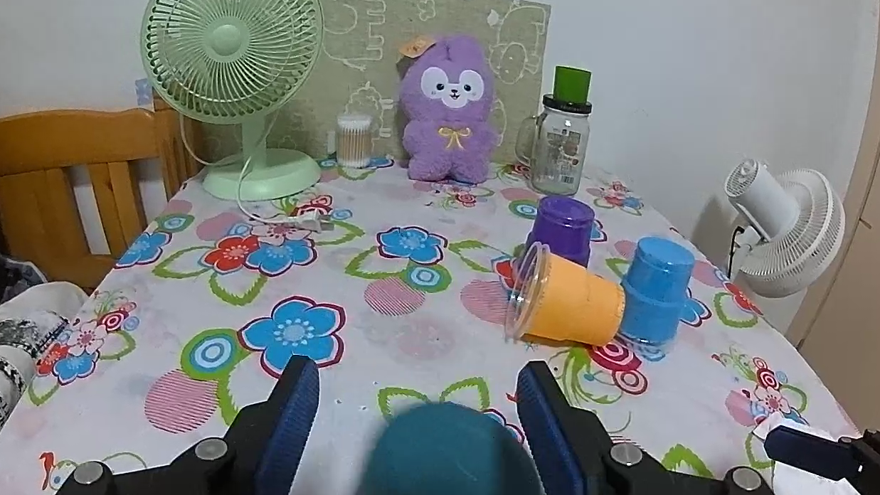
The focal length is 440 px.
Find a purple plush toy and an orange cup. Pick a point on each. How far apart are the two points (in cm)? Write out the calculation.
Purple plush toy: at (446, 119), depth ≈ 59.7 cm
Orange cup: at (567, 300), depth ≈ 30.6 cm
Offset in the image plane ≈ 23.2 cm
Depth offset = 59.7 - 30.6 = 29.1 cm
Straight-line distance = √(offset in the image plane² + depth offset²) = √(23.2² + 29.1²) = 37.2 cm
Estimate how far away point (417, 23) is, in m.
0.615
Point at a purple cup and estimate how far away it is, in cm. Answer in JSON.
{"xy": [563, 229], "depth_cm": 36.7}
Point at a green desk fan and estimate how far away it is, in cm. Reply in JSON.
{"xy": [232, 62], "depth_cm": 42.1}
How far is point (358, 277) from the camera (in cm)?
40.8
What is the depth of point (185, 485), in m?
0.062
